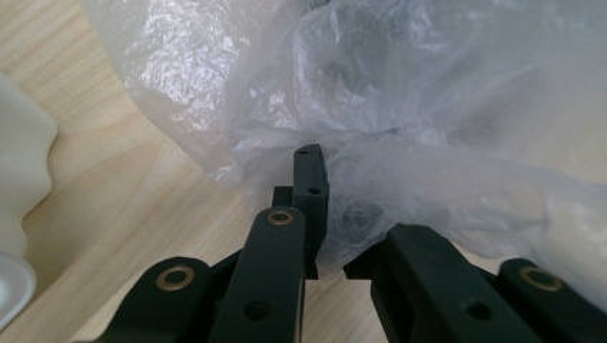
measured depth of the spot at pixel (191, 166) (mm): 109
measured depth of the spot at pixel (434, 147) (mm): 101
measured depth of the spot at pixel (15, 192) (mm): 90
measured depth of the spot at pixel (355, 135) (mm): 102
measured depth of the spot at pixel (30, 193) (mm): 97
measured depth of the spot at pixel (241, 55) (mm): 105
